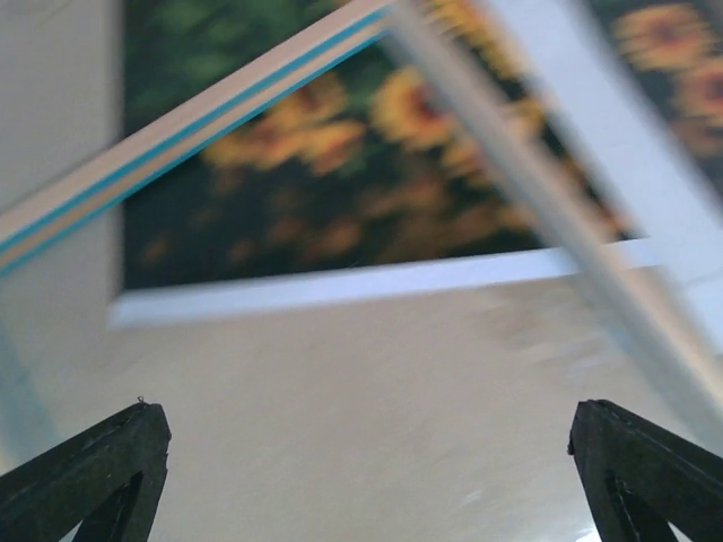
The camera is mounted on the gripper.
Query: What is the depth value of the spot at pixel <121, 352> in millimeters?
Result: 250mm
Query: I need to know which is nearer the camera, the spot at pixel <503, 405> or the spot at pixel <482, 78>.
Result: the spot at pixel <503, 405>
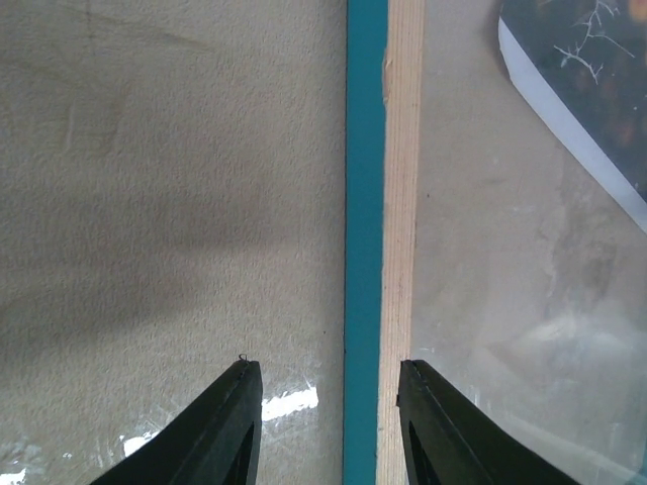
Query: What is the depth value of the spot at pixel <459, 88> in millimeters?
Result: 154mm
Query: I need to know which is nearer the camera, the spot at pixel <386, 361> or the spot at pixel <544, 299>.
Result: the spot at pixel <386, 361>
